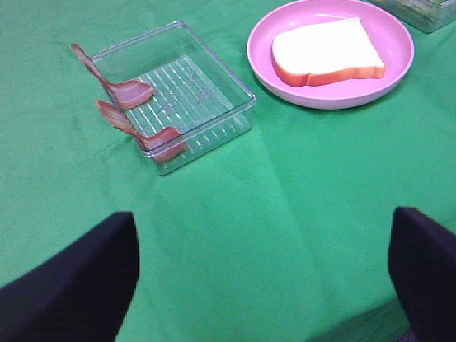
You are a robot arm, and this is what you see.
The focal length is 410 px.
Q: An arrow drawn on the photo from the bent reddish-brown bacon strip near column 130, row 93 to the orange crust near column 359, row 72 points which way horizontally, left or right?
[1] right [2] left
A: [1] right
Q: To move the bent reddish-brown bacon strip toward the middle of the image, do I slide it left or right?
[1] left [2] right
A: [2] right
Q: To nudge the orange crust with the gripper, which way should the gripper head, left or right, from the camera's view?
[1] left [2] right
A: [2] right
